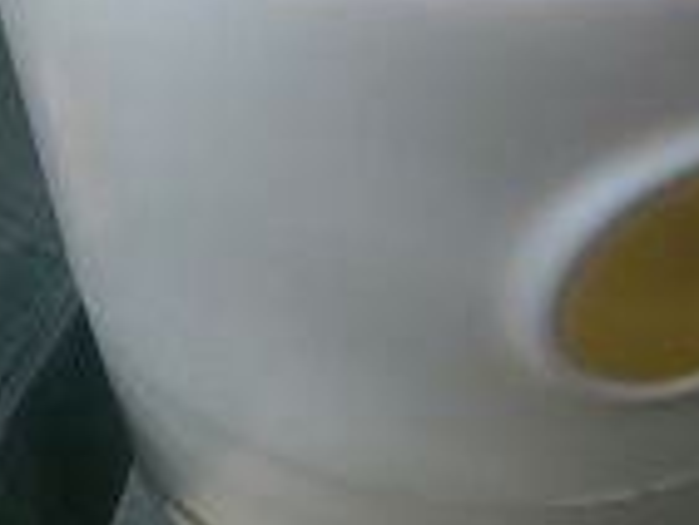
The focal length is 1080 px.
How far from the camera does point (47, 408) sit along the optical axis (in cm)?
7.7

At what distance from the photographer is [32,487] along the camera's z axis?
0.246ft

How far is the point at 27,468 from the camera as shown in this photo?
2.92 inches

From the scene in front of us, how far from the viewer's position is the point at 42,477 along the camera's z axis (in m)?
0.08

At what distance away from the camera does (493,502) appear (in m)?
0.06

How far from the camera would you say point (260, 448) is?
64mm
